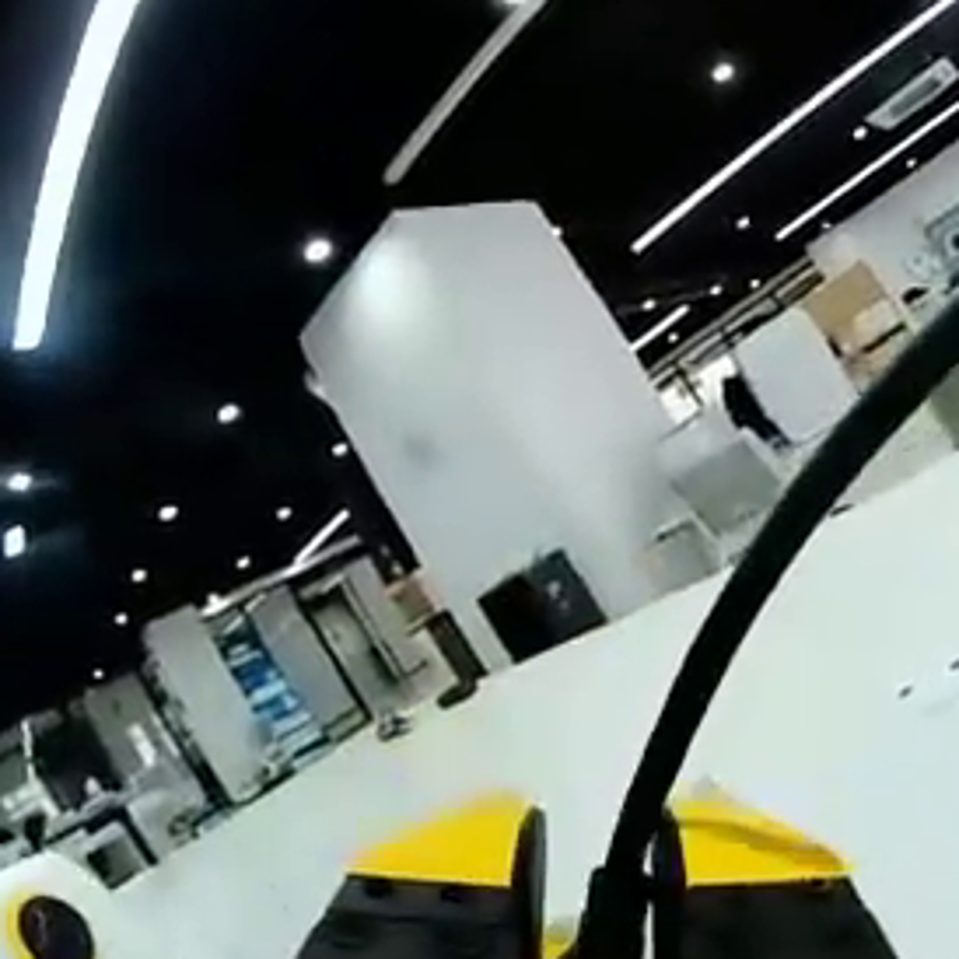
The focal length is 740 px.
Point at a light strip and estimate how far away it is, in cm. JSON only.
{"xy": [785, 124], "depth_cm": 447.0}
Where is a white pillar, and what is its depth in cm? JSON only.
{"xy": [498, 411], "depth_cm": 294.7}
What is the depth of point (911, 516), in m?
0.750
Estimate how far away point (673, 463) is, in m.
2.670
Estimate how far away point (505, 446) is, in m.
2.968
